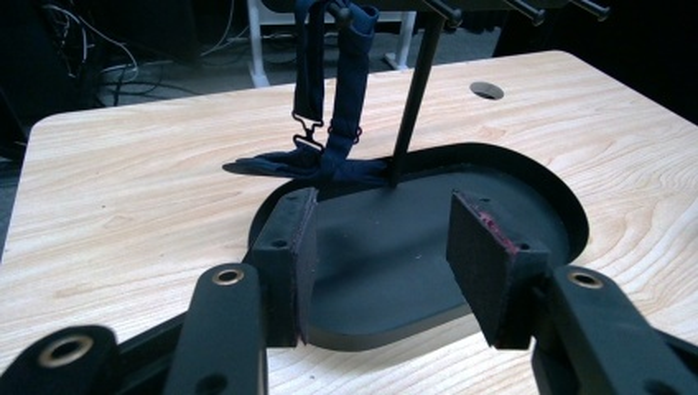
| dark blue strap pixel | x=333, y=124 |
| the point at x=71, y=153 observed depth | 35 centimeters |
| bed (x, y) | not in the image |
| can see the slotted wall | no |
